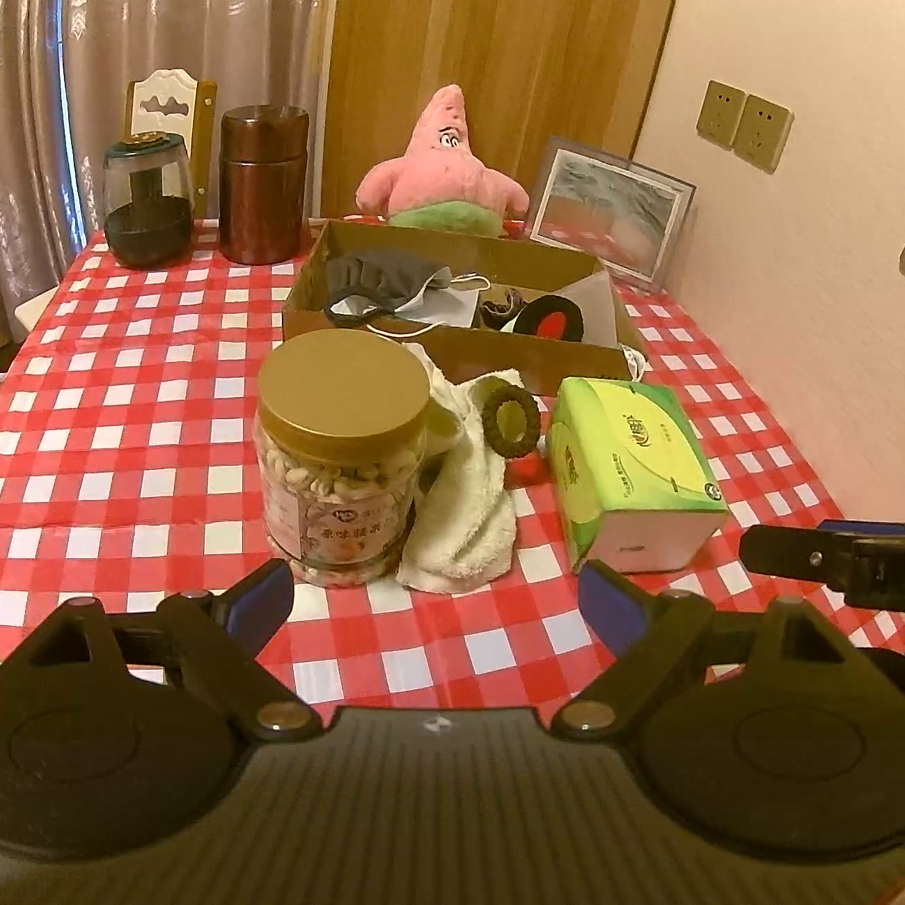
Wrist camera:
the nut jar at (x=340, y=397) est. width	9.0 centimeters.
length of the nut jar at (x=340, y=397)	16.2 centimeters.
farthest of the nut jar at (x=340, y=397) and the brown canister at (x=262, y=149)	The brown canister.
